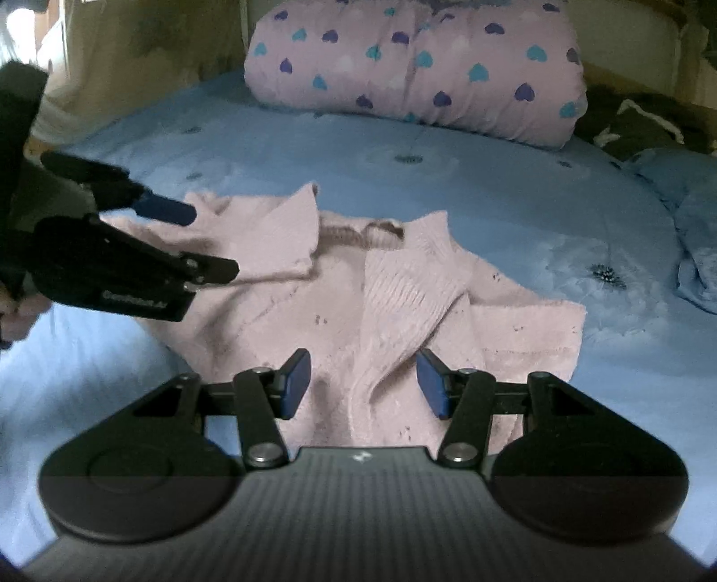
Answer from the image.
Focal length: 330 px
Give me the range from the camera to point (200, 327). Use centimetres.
About 18.9 cm.

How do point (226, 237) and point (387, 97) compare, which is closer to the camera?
Point (226, 237).

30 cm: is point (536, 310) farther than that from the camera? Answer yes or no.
No.

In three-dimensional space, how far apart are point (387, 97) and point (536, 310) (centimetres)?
About 62.8 cm.

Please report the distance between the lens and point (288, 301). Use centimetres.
About 19.8 cm.

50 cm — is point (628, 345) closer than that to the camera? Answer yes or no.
Yes.

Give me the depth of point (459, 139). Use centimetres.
About 65.3 cm.

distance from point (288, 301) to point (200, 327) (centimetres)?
About 6.0 cm.

